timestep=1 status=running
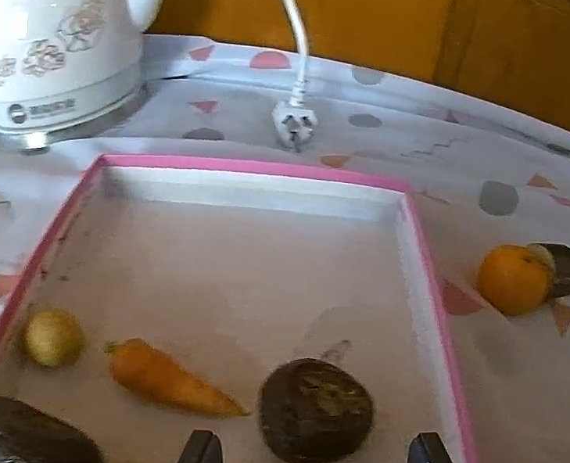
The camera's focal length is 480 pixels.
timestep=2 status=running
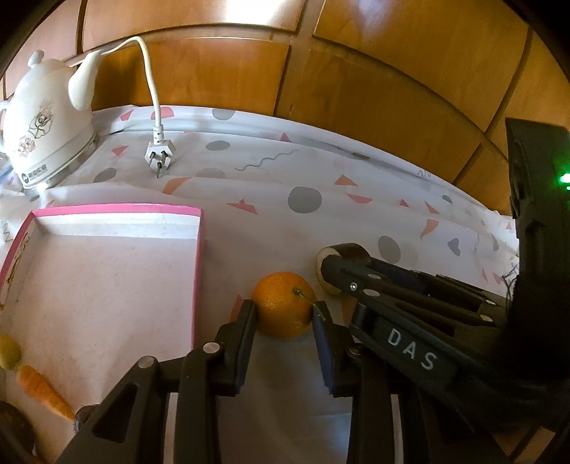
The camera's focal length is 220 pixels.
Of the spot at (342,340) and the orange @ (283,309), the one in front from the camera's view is the spot at (342,340).
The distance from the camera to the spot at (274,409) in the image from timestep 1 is 163 millimetres.
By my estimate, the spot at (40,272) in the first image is 208 millimetres from the camera.
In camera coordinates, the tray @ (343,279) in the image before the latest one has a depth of 250 millimetres.
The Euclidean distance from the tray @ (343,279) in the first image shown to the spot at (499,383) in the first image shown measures 97 millimetres.
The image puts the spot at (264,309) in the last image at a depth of 117 millimetres.
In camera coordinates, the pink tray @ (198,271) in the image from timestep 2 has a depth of 117 millimetres.
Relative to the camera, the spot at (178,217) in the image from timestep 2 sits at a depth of 134 millimetres.
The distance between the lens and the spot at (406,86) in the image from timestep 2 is 223 millimetres.
